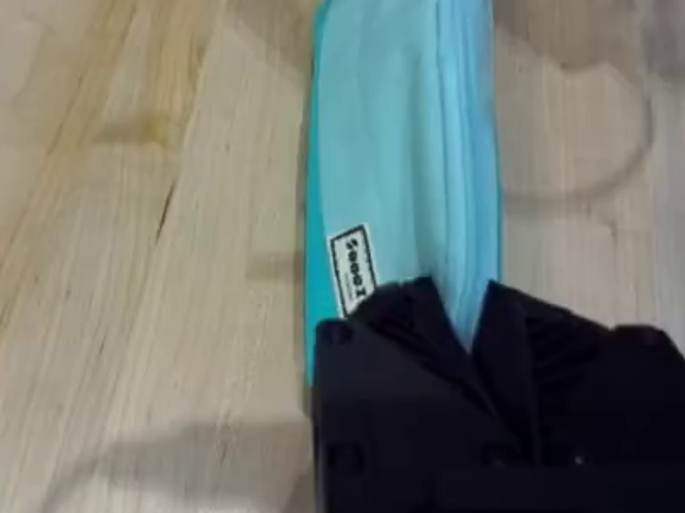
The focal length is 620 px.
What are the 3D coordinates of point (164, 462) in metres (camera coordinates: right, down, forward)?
(-0.073, 0.084, 0.250)

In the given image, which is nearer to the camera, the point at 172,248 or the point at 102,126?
the point at 172,248

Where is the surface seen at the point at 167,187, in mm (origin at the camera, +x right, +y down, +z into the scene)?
(-85, -34, 297)

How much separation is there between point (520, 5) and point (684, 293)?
174 mm

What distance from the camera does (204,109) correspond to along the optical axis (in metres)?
0.314

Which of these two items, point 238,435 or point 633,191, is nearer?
point 238,435

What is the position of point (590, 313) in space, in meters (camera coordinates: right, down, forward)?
(0.110, 0.025, 0.282)

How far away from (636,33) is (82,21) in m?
0.302

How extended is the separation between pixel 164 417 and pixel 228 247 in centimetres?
8.1

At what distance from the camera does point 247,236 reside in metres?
0.289

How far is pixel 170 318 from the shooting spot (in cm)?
27.3

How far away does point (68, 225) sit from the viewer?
11.32 inches

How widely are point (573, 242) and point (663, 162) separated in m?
0.066

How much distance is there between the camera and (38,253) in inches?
11.08

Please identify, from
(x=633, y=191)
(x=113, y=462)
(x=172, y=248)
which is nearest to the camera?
(x=113, y=462)

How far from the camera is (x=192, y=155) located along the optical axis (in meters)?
0.304

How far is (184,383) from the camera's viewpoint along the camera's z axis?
26.2 centimetres

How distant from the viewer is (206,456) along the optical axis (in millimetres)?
252

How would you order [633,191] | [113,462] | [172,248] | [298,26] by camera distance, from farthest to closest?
[298,26] > [633,191] > [172,248] > [113,462]

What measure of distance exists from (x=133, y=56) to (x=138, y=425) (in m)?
0.193

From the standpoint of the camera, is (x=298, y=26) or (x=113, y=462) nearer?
(x=113, y=462)

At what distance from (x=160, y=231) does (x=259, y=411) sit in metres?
0.097

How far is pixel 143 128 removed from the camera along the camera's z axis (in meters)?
0.309
